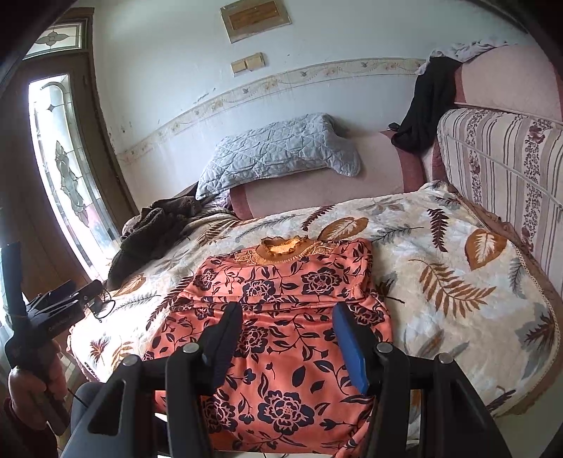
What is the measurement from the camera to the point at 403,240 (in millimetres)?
458

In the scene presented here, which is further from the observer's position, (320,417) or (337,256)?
(337,256)

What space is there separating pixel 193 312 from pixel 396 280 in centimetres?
42.4

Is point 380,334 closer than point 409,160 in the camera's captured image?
Yes

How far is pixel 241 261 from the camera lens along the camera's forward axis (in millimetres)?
573

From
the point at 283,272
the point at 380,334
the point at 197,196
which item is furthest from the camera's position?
the point at 197,196

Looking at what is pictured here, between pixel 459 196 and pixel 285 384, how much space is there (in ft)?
2.645

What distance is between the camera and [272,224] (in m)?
0.737

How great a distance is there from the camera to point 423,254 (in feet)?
1.250

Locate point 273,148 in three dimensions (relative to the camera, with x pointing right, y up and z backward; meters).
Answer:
(-0.044, 0.358, -0.719)

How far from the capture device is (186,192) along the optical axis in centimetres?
97.9

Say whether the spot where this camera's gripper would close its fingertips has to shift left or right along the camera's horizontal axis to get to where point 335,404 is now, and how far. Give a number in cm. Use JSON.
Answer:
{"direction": "right", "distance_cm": 6.4}

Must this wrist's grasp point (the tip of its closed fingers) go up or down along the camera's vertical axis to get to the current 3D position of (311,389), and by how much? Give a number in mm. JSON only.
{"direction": "down", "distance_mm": 155}

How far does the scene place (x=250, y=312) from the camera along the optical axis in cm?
37.2

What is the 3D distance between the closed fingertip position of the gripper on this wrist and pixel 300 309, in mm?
260

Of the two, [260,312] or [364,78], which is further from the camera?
[364,78]

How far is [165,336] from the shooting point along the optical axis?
377mm

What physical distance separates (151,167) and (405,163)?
56.14 inches

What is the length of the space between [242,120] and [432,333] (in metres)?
1.126

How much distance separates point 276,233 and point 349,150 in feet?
1.319

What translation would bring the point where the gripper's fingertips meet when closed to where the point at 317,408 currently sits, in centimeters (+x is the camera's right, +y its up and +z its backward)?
(4.2, -17.6, -9.8)

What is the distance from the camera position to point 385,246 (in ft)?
1.549

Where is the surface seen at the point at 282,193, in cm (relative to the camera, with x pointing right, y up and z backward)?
(-1.3, 21.0, -81.0)

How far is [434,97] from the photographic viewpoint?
489mm

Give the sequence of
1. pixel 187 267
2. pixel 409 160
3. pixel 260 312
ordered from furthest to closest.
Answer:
1. pixel 409 160
2. pixel 187 267
3. pixel 260 312

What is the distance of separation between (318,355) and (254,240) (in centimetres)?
45.0

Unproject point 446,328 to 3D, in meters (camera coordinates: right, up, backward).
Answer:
(0.245, -0.122, -0.247)
